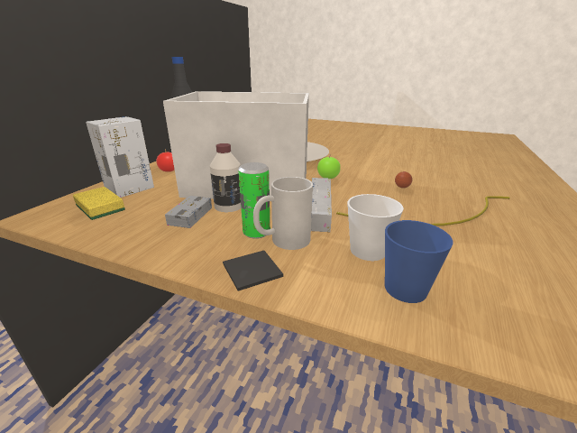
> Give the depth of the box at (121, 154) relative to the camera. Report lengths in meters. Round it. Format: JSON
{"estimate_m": 0.72}
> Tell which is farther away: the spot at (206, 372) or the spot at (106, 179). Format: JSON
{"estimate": "spot at (206, 372)"}
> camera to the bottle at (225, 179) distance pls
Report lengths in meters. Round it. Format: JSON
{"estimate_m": 0.65}
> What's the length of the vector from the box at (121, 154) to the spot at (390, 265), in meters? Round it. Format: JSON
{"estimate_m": 0.64}
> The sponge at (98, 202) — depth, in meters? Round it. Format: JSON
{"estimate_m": 0.66}
